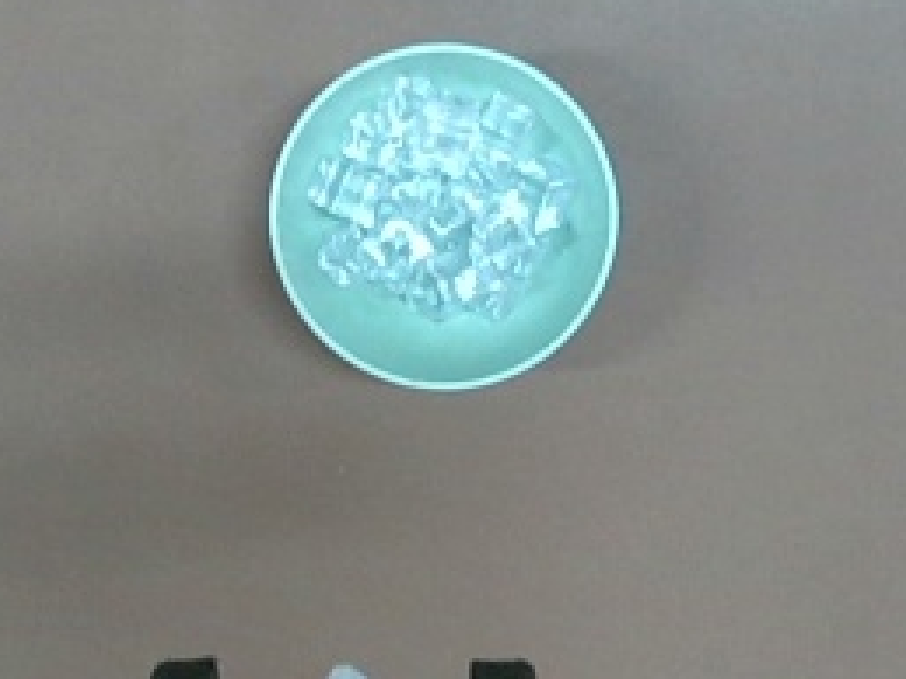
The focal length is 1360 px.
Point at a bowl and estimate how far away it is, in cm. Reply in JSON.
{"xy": [446, 313], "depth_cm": 56.1}
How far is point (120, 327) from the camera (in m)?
0.590
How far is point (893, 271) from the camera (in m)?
0.571
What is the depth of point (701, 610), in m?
0.595
